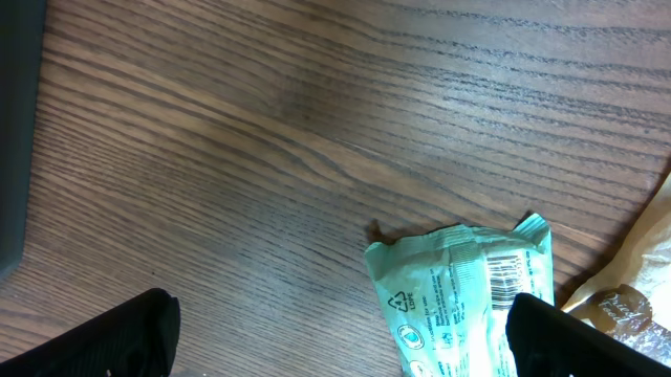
Q1. In this wrist-cam shot, is the teal packet on the left or the right side of the fingers?
A1. Right.

Q2. fingertips to the teal packet, forward component along the gripper's pointing direction only?
A2. 44 mm.

